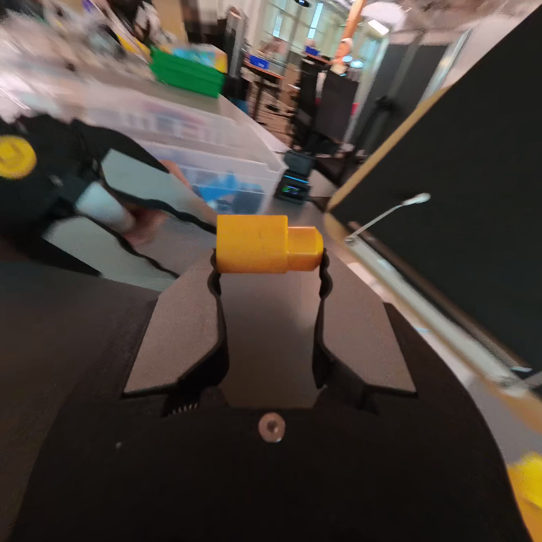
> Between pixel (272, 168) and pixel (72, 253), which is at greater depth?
pixel (272, 168)
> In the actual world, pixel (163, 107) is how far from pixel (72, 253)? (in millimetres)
Roughly 407 mm in a straight line.
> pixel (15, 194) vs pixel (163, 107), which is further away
Pixel (163, 107) is deeper.
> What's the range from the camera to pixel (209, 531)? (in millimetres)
The depth is 37 mm.
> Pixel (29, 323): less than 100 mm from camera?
No.
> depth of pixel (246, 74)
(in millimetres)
Roughly 4234 mm.
